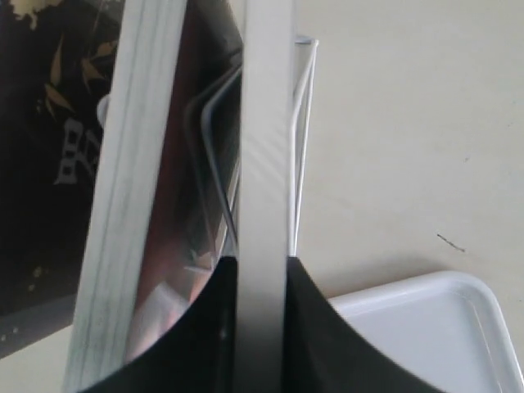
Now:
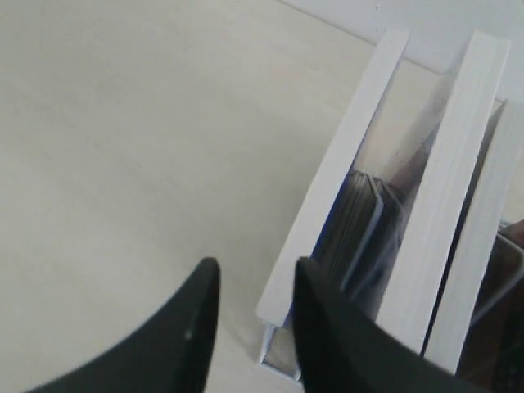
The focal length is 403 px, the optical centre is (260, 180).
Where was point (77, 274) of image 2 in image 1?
out of view
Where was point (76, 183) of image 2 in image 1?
out of view
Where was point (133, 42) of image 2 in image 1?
out of view
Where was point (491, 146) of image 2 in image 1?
out of view
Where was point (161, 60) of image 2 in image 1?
out of view
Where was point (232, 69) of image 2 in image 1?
out of view
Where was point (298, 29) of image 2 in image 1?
out of view
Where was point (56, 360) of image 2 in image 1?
out of view
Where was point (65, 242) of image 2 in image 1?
out of view
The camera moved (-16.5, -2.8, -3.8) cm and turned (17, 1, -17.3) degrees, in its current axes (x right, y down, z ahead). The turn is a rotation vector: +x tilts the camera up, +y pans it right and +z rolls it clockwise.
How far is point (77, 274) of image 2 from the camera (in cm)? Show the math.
In image 1: out of view, so can't triangulate
Depth ≈ 36.8 cm
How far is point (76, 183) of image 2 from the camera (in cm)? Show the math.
In image 1: out of view, so can't triangulate
Depth ≈ 40.0 cm
